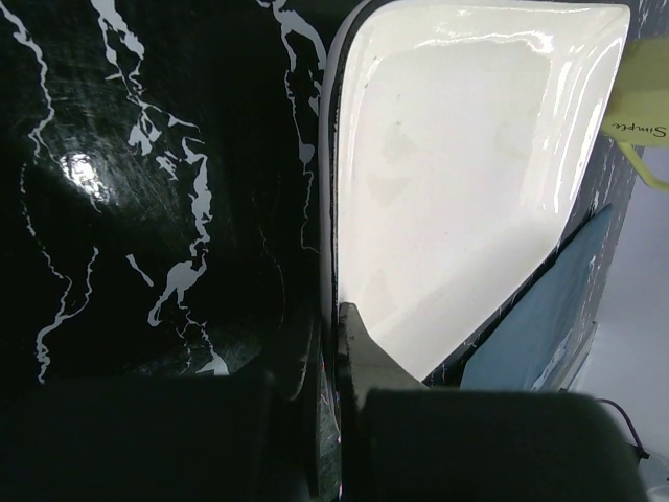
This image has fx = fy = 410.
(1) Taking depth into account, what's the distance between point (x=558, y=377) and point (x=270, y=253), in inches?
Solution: 28.3 in
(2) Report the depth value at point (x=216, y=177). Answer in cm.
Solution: Approximately 11.4 cm.
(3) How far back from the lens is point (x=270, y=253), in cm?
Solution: Somewhere near 13.7 cm.
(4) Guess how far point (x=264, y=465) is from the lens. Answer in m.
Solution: Somewhere near 0.038 m.
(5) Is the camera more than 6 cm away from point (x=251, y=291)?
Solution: yes
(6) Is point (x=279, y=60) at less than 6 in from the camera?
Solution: yes
